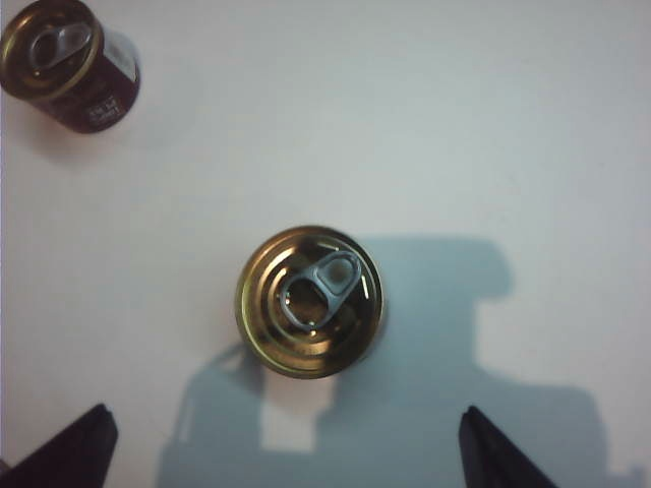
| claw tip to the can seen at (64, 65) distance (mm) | 204 |
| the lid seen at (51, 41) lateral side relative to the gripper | left |
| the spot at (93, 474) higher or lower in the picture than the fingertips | lower |
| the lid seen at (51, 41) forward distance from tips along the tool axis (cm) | 17.3 |
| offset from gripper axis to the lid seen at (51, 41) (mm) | left by 128 / up by 48 |
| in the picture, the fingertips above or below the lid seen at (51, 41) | below |
